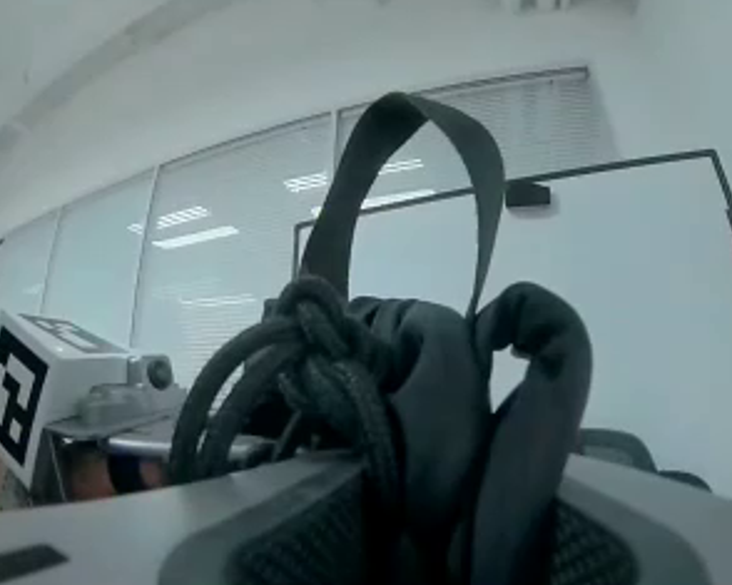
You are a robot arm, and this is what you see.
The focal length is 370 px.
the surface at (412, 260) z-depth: 1.00 meters
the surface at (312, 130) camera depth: 1.68 meters
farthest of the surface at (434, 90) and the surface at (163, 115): the surface at (163, 115)
